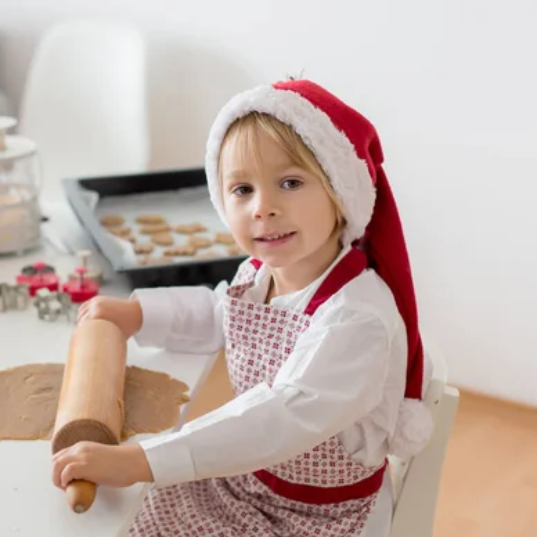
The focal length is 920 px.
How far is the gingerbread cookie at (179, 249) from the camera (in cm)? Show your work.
Edges: (163, 250), (196, 249)
Real size across the line of sight: about 6.0 cm
Size in the image = sqrt((196 - 163)^2 + (250 - 249)^2) = 33 px
Depth = focal length * real size / size in the image = 920 * 6.0 / 33 = 167.3 cm
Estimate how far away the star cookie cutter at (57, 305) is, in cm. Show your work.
Edges: (33, 305), (76, 305)
Real size across the line of sight: about 6.7 cm
Size in the image = 76 - 33 = 43 px
Depth = focal length * real size / size in the image = 920 * 6.7 / 43 = 143.3 cm
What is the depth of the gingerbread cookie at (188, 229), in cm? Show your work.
Edges: (173, 230), (206, 226)
Real size across the line of sight: about 6.4 cm
Size in the image = sqrt((206 - 173)^2 + (230 - 226)^2) = 33 px
Depth = focal length * real size / size in the image = 920 * 6.4 / 33 = 178.4 cm
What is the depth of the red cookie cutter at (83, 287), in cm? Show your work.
Edges: (75, 270), (95, 296)
Real size across the line of sight: about 5.4 cm
Size in the image = sqrt((95 - 75)^2 + (296 - 270)^2) = 33 px
Depth = focal length * real size / size in the image = 920 * 5.4 / 33 = 150.5 cm
